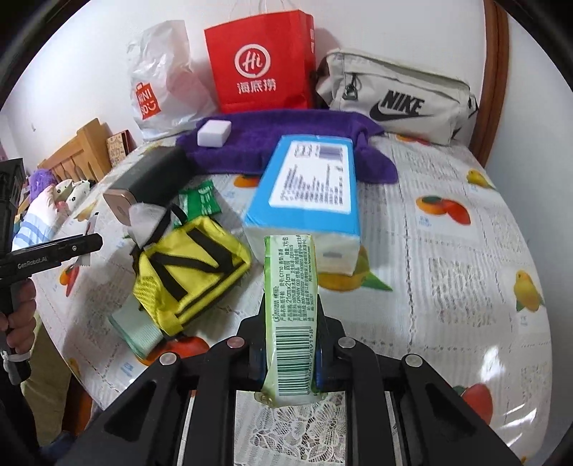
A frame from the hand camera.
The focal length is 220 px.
Input: Determine whether the spot at [252, 151] or the spot at [141, 273] is closer to the camera.
Output: spot at [141, 273]
Input: How far is the spot at [123, 308] from the spot at [252, 151]? Measure in cm. Number only.
Output: 25.1
Input: Which has the larger depth value, the spot at [333, 285] or the spot at [310, 413]?
Output: spot at [333, 285]
Input: Is the spot at [123, 308] farther from the camera than the spot at [467, 165], or is it the other way around?
Output: spot at [467, 165]
Input: What distance is the spot at [322, 226] from the camera at? Measure in cm. Number only.
Output: 15.5
Input: Distance, the spot at [310, 413] to the spot at [141, 273]? Measure in cm. Number only.
Output: 16.1
